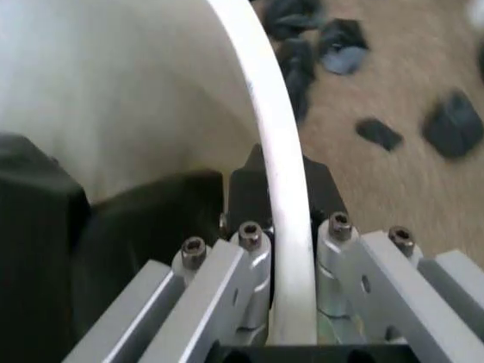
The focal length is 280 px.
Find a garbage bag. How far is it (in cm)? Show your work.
Pixel: (293, 9)
Edge pixels: (263, 16), (320, 3)
Size in pixels = √((320 − 263)² + (16 − 3)²) = 58 px
Real size ≈ 8.2 cm
Depth = focal length × real size / size in pixels = 280 × 8.2 / 58 = 39.6 cm
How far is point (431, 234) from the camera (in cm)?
28.9
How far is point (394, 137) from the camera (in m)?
0.32
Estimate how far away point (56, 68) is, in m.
0.19
